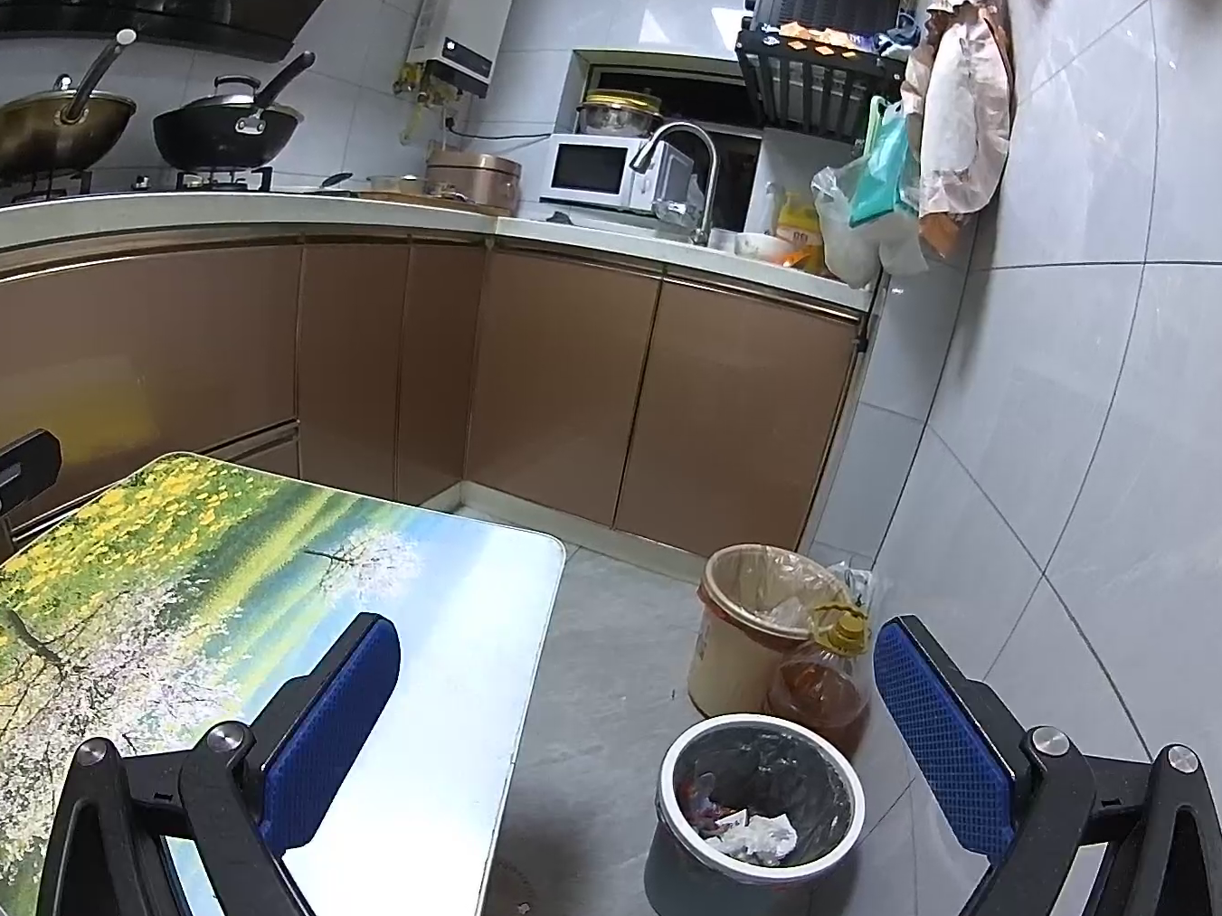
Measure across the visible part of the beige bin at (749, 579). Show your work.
Actual size: about 34.4 cm
Opposite edges: (688, 692), (800, 554)
Apparent size = sqrt((800 - 688)^2 + (692 - 554)^2) = 178 px
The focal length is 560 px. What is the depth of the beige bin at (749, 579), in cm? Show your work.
Depth = focal length * actual size / apparent size = 560 * 34.4 / 178 = 108.2 cm
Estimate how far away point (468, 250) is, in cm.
121.6
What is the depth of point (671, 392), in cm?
128.1
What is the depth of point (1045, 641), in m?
0.373
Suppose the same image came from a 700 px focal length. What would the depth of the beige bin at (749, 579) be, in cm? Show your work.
Depth = focal length * actual size / apparent size = 700 * 34.4 / 178 = 135.3 cm
